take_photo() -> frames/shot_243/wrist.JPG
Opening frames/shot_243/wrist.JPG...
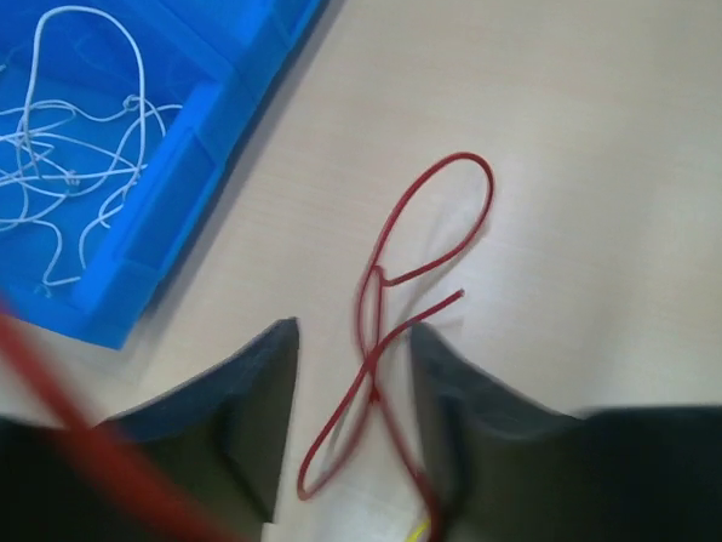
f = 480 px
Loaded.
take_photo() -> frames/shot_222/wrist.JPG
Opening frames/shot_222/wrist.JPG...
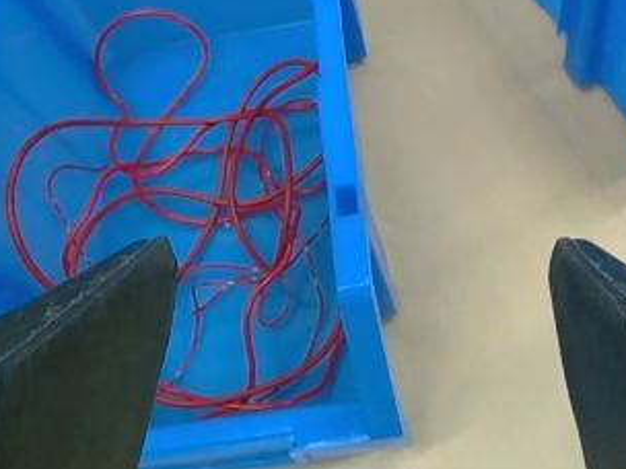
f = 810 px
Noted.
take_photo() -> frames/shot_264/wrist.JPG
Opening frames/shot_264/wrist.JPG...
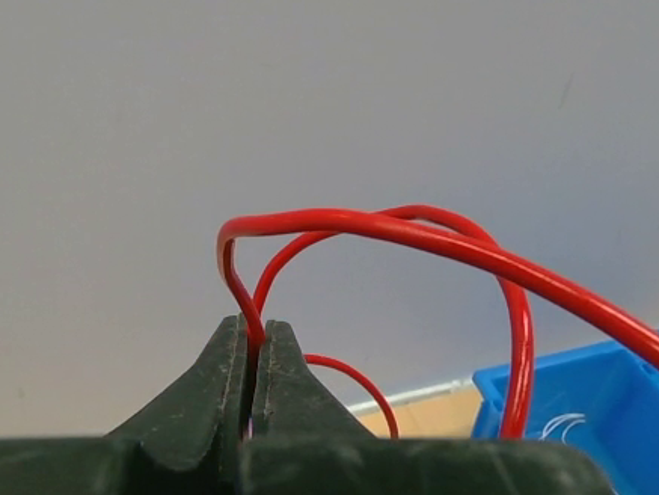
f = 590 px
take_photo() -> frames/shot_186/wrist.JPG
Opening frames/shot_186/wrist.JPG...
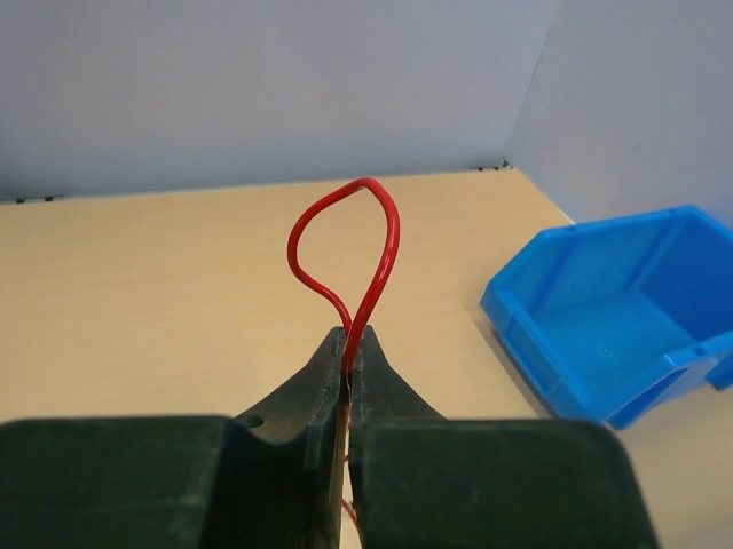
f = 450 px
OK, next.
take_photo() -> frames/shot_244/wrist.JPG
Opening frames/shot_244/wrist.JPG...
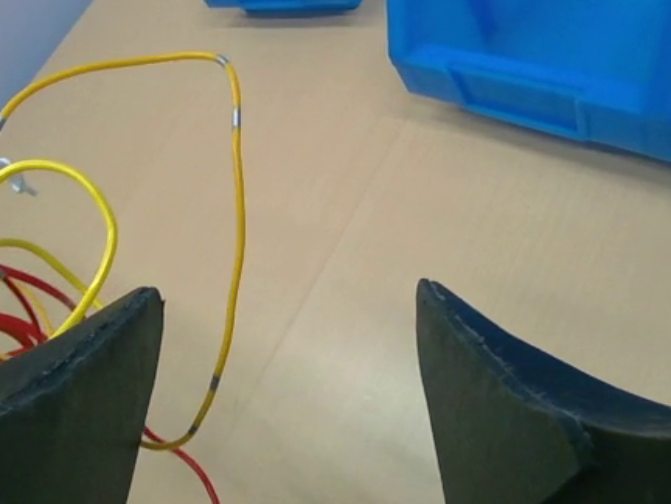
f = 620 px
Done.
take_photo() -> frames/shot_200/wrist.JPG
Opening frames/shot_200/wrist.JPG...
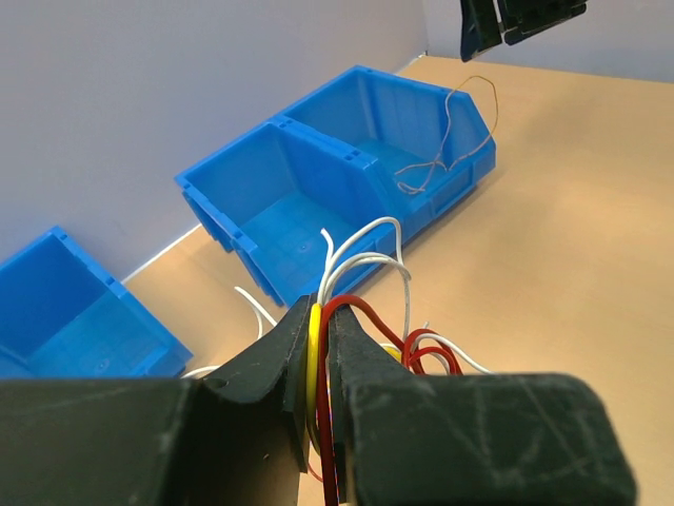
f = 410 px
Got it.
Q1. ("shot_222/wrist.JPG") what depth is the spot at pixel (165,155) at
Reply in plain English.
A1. The spot at pixel (165,155) has a depth from the camera of 15.9 inches.

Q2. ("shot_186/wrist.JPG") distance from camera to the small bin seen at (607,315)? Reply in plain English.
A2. The z-distance from the camera to the small bin seen at (607,315) is 19.1 inches.

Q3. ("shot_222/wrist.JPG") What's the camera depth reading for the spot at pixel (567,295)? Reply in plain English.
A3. Seen from the camera, the spot at pixel (567,295) lies at a depth of 5.5 inches.

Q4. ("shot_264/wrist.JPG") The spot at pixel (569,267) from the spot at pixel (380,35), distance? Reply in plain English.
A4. The distance from the spot at pixel (569,267) to the spot at pixel (380,35) is 12.9 inches.

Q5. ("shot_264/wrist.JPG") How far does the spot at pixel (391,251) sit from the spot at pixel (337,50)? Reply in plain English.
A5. The real-world distance between the spot at pixel (337,50) and the spot at pixel (391,251) is approximately 7.1 inches.

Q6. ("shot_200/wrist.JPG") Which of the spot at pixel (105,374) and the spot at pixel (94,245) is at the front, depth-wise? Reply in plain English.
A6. Between the spot at pixel (105,374) and the spot at pixel (94,245), the one more in the foreground is the spot at pixel (105,374).

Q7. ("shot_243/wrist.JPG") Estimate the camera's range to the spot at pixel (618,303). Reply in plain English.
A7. The depth of the spot at pixel (618,303) is 8.8 inches.

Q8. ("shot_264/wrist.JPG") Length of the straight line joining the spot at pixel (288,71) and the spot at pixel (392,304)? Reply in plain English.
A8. The segment joining the spot at pixel (288,71) and the spot at pixel (392,304) has a length of 9.7 inches.

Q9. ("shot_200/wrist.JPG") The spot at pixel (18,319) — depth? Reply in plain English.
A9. The spot at pixel (18,319) lies at roughly 19.2 inches from the camera.

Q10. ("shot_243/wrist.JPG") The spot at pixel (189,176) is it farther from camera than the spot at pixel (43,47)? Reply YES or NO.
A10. NO

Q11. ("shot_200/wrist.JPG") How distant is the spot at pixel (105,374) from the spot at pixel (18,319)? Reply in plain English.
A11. The Euclidean distance from the spot at pixel (18,319) to the spot at pixel (105,374) measures 5.4 inches.

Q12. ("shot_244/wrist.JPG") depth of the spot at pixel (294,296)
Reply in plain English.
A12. Measured from the camera, the spot at pixel (294,296) is 14.2 inches away.

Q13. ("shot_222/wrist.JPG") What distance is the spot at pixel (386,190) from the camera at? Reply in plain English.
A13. The estimated depth of the spot at pixel (386,190) from the camera is 14.8 inches.

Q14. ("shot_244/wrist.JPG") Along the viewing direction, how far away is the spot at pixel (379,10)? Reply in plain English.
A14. Looking through the camera, the spot at pixel (379,10) is about 17.7 inches away.

